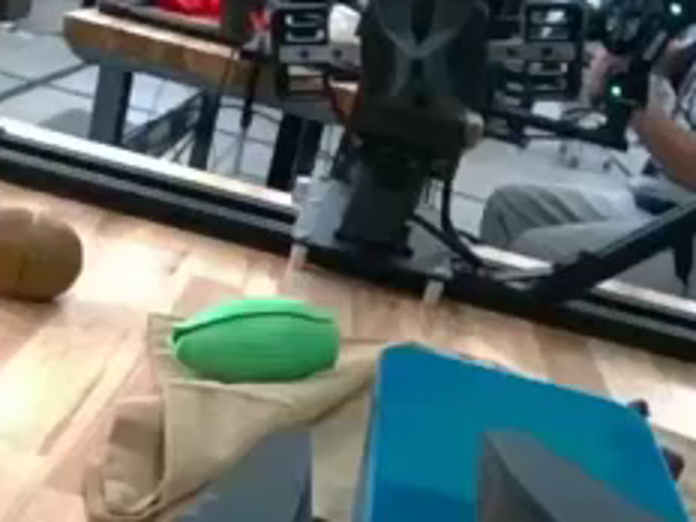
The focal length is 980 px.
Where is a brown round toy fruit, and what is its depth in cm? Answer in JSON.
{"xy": [25, 250], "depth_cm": 55.5}
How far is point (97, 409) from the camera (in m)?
0.470
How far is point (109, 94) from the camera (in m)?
1.801
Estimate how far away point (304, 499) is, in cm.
8.8
